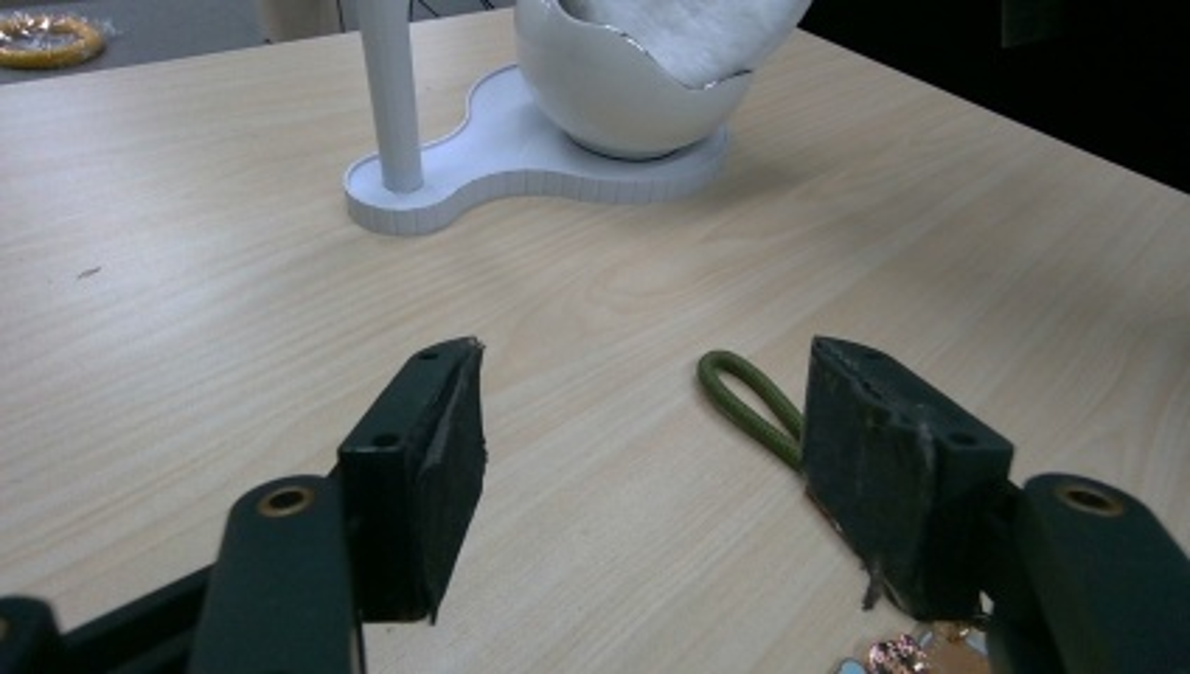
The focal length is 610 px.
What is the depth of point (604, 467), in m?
0.221
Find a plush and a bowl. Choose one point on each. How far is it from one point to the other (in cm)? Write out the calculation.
Plush: at (708, 37), depth: about 30.8 cm
Bowl: at (621, 105), depth: about 30.1 cm
Gap in the image plane: about 5.8 cm
Depth gap = 30.8 - 30.1 = 0.7 cm
Straight-line distance = sqrt(gap in the image plane^2 + depth gap^2) = sqrt(5.8^2 + 0.7^2) = 5.8 cm
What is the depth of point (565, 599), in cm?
18.5
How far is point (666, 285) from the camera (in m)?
0.297
